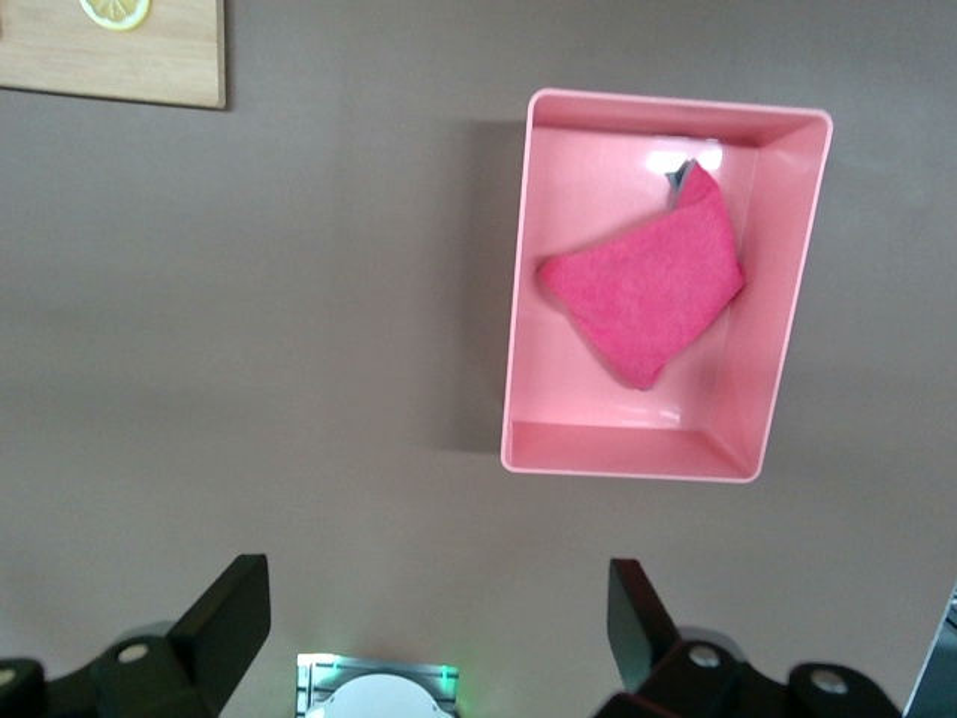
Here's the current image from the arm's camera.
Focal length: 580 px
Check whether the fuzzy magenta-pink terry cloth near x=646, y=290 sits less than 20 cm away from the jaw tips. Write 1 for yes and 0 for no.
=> 0
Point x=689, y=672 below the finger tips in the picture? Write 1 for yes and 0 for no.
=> 1
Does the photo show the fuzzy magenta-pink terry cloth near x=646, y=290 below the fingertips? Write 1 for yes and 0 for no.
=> 0
